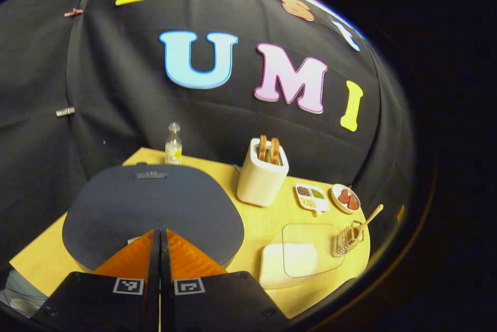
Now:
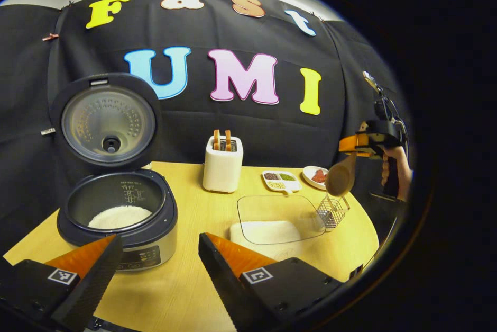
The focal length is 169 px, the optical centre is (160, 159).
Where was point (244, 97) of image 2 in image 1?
[289, 100]
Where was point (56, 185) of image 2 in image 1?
[70, 171]
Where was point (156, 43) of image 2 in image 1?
[198, 26]
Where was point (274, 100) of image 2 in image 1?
[319, 109]
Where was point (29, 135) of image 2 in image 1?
[42, 116]
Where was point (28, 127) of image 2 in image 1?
[42, 107]
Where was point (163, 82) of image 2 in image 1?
[203, 70]
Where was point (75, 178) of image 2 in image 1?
[90, 164]
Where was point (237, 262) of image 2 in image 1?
on the gripper
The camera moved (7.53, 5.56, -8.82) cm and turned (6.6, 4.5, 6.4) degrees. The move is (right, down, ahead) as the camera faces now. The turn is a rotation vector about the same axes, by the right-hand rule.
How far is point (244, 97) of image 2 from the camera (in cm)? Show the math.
Same point in image 1: (289, 100)
Lens distortion: too large to triangulate
Estimated depth: about 67.5 cm
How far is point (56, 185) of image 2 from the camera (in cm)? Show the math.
Same point in image 1: (70, 171)
Lens distortion: too large to triangulate
Estimated depth: about 91.5 cm
